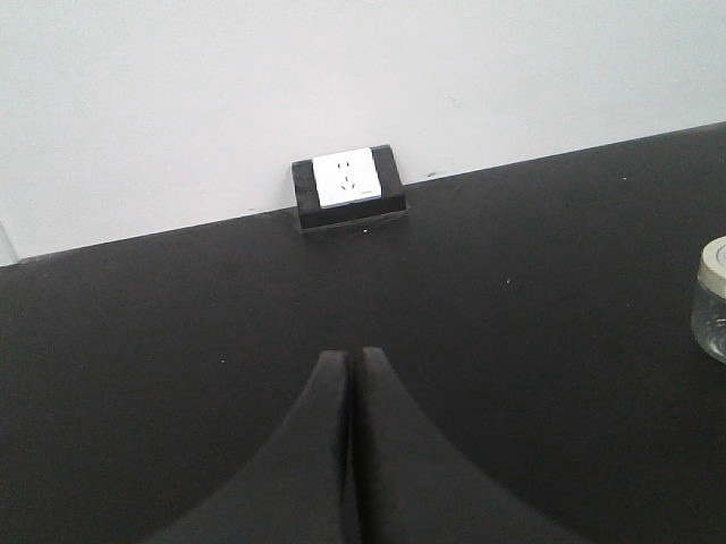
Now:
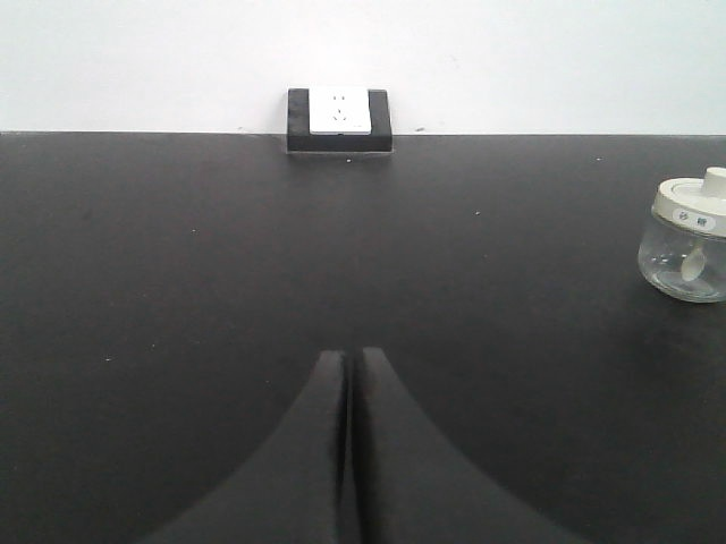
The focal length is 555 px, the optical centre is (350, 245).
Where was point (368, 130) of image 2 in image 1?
[378, 194]
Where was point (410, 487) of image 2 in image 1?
on the gripper
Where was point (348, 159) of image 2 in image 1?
[364, 228]
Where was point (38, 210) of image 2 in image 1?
[67, 360]
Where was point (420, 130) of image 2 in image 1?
[431, 175]
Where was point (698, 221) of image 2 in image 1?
out of view
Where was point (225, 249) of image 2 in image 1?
[256, 381]
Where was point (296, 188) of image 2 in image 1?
[317, 279]
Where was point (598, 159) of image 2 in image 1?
[624, 177]
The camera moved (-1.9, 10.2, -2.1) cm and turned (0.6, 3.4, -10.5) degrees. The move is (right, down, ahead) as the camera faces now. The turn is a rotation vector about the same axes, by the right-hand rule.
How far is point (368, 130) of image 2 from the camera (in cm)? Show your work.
In image 1: (378, 194)
Lens distortion: small
With the camera's turn undone = (378, 194) rotated by (-0.6, -3.4, 10.5) degrees = (353, 203)
Disparity in y = 203 - 130 = 73 px
Pixels from centre = 203 - 245 = -42 px
Depth = (focal length * move down - pixels from centre * move ahead) / disparity = (555 * 10.2 - (-42) * (-2.1)) / 73 = (5661 - 88.2) / 73 = 5572.8 / 73 = 76.3 cm
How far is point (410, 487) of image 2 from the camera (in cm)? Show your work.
In image 1: it moves with the camera, so can't triangulate
Depth: about 6.8 cm
